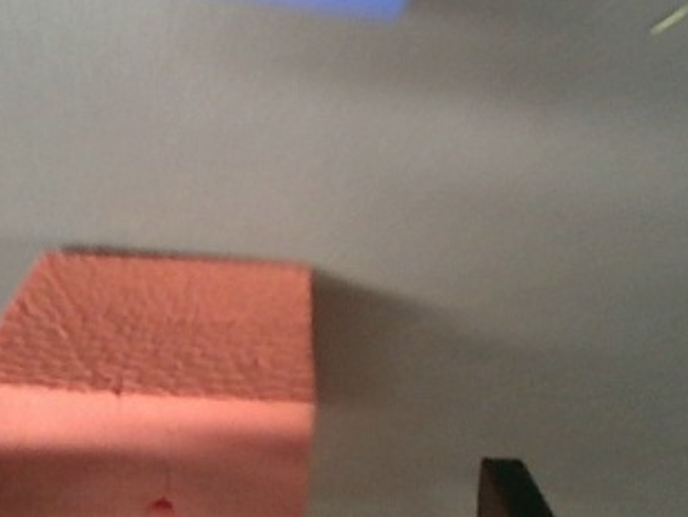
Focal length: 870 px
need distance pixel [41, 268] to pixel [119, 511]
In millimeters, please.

About 63 mm.

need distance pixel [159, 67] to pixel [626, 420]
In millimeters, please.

About 131 mm.

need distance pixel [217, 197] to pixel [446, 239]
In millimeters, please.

About 51 mm.

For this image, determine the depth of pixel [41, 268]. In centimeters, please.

Estimated at 18.7 cm.

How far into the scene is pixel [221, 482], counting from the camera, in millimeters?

145 mm or so.

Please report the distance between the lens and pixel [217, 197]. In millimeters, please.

190 mm from the camera.

